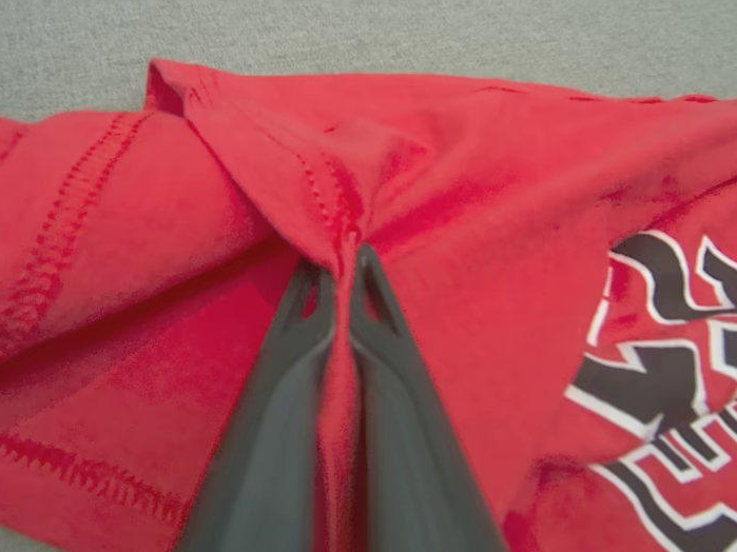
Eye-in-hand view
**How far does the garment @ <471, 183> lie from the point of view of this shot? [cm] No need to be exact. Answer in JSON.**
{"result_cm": 13}

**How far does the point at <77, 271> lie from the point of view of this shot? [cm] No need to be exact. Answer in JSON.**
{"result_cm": 8}

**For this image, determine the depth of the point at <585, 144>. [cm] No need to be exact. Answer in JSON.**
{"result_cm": 15}

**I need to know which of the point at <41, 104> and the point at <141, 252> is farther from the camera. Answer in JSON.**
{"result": "point at <41, 104>"}

